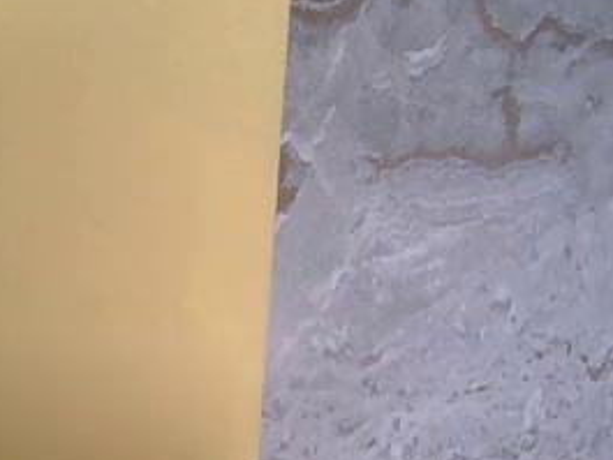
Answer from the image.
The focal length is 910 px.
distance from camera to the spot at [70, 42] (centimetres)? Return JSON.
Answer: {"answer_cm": 6.4}
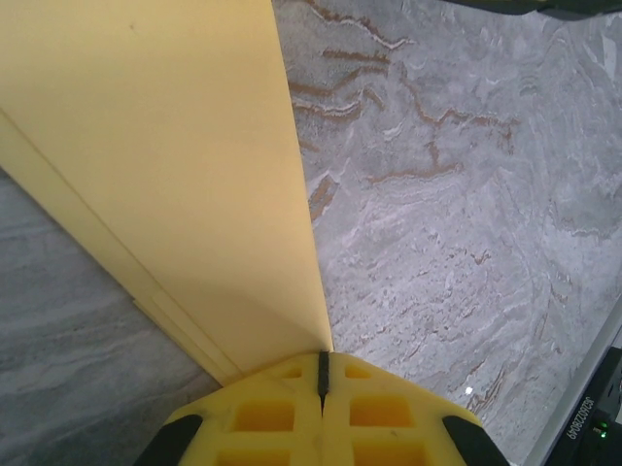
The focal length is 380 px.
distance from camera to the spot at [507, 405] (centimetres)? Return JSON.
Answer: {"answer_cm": 18.8}
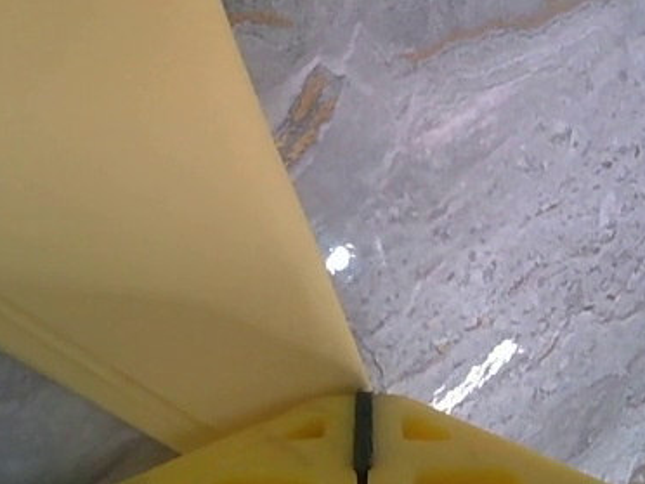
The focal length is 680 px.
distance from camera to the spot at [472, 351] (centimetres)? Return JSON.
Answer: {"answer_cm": 11.0}
